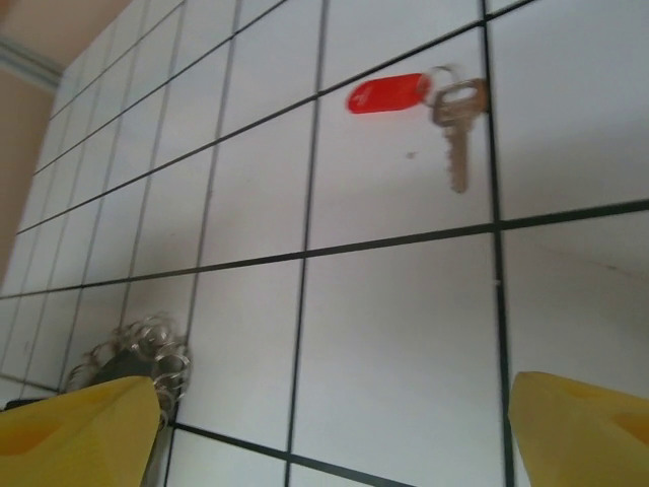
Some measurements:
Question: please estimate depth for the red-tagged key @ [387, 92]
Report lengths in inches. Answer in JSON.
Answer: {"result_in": 8.1}

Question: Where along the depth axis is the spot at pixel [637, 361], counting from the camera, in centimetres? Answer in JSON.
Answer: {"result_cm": 11.8}

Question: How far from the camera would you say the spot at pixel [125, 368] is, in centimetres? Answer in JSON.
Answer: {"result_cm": 30.1}

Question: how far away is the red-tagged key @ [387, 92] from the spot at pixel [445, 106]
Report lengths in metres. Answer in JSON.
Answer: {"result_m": 0.036}

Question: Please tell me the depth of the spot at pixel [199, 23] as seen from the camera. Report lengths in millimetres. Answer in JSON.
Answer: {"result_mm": 382}

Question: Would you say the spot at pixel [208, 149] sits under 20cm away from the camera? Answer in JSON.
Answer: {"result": false}

